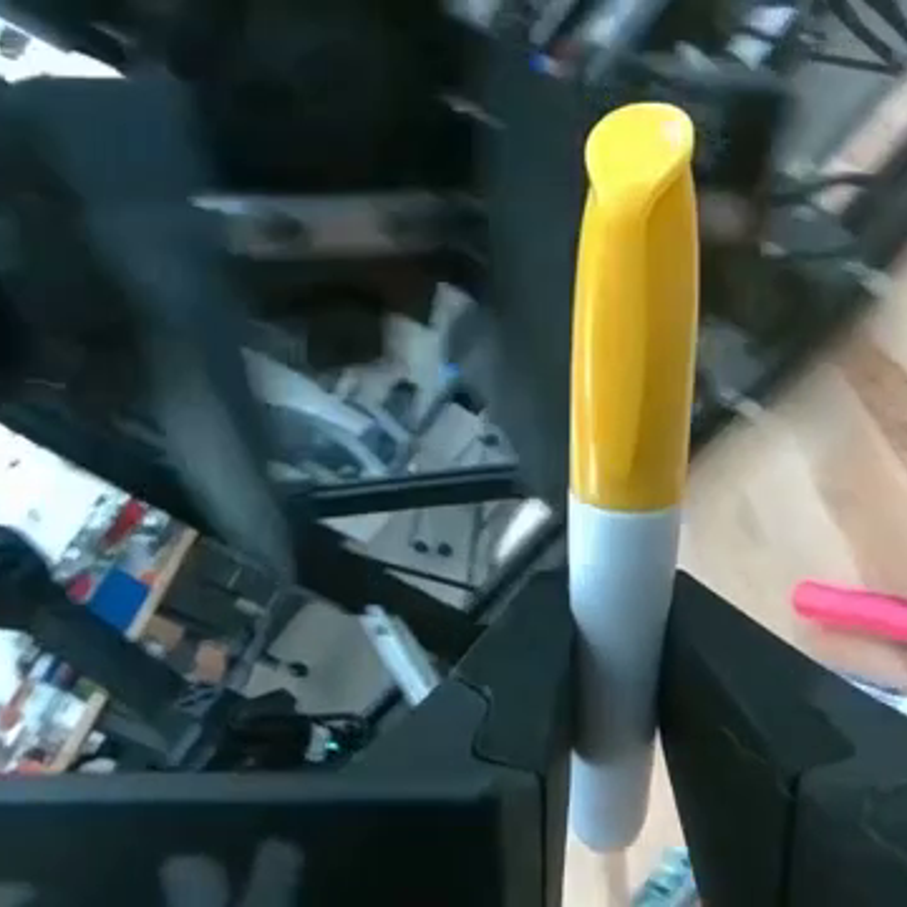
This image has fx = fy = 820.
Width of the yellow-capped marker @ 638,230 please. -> 1.2 cm
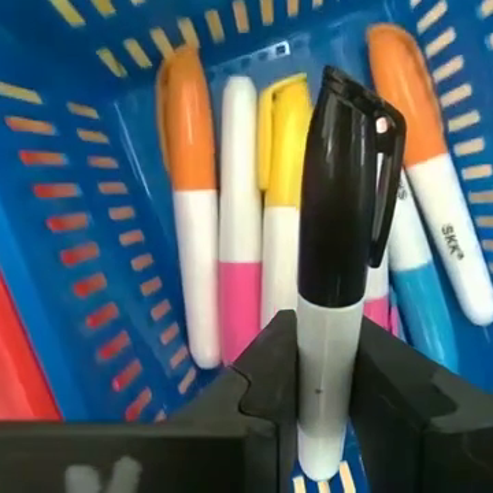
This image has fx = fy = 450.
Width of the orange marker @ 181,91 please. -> 1.1 cm
